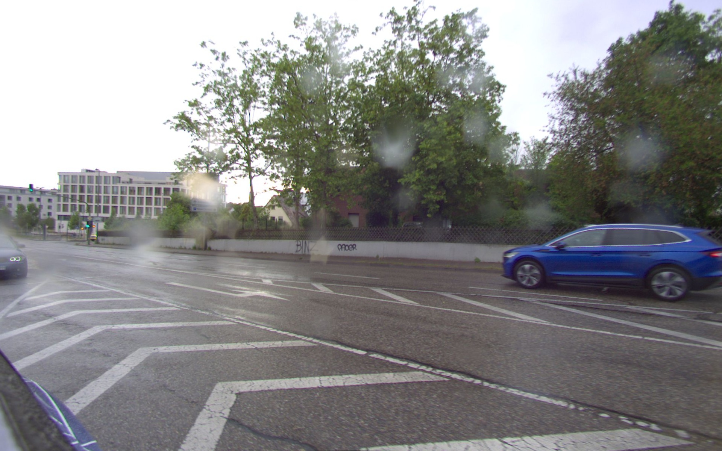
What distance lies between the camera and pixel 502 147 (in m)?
18.5

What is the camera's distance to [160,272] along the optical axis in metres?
14.2

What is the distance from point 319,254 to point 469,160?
1033 centimetres

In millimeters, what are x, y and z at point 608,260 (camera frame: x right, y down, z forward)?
(5644, 784, 8363)

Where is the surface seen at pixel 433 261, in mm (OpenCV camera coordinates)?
(3598, 1662, 17427)

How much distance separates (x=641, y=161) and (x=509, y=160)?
5.40 m

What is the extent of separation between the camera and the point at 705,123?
10943 mm

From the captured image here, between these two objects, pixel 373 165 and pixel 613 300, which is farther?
pixel 373 165

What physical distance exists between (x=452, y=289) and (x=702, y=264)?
4.98m

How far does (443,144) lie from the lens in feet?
53.0

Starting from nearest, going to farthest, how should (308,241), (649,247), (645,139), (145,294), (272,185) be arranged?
(649,247) → (145,294) → (645,139) → (308,241) → (272,185)

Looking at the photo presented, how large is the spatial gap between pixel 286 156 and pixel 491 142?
12879mm

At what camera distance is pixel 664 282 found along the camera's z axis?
7.80 metres

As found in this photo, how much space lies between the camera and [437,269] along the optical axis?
47.7 ft

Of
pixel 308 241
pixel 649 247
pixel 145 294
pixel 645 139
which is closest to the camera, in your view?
pixel 649 247

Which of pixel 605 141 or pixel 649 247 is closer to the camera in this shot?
pixel 649 247

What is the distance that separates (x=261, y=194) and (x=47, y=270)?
55.2 ft

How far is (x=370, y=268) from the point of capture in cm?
1608

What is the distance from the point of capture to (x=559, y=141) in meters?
15.1

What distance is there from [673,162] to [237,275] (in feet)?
48.6

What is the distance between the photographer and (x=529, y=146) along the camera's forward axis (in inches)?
1433

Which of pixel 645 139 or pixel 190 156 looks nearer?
pixel 645 139

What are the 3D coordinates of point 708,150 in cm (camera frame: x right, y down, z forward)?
(1015, -207, 1079)
